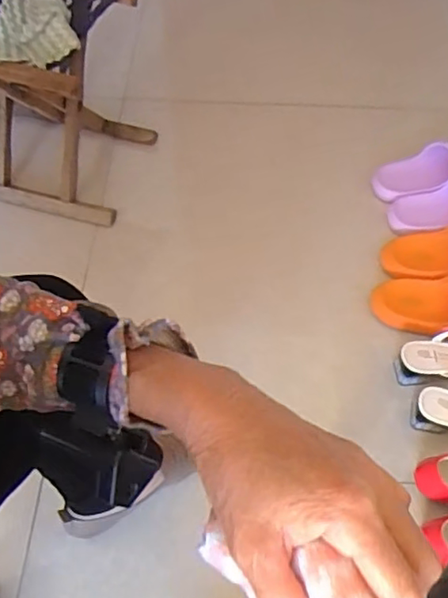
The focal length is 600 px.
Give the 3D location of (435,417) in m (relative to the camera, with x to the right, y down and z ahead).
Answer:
(0.303, 0.169, 0.847)

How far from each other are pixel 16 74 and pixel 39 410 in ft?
2.135

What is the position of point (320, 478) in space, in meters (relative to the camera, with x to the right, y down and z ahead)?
(0.041, 0.076, 0.249)

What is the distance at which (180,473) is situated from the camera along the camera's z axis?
2.700 ft

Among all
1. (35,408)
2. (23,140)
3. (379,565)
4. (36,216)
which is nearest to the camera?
(379,565)

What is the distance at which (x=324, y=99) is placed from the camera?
1.306 metres

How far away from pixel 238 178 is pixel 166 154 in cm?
15.5

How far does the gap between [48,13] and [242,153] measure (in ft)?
1.481

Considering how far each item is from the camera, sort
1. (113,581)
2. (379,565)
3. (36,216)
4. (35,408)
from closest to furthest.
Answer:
(379,565), (35,408), (113,581), (36,216)

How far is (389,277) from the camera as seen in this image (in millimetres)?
1038

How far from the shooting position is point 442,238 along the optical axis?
3.421 ft

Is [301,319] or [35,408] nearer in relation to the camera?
[35,408]

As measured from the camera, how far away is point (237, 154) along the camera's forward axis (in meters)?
1.204

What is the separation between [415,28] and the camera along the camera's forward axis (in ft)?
4.603

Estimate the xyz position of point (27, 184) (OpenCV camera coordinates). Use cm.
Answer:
(-36.7, -21.1, 112.5)

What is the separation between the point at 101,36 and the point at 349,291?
88.2 cm

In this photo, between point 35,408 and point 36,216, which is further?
point 36,216

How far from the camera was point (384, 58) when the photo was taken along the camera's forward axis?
1366mm

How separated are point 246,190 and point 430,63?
0.552 metres

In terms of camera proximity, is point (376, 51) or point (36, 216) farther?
point (376, 51)

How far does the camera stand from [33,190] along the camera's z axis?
44.05 inches

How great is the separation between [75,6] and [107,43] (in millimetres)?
498

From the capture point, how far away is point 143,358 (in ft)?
1.017
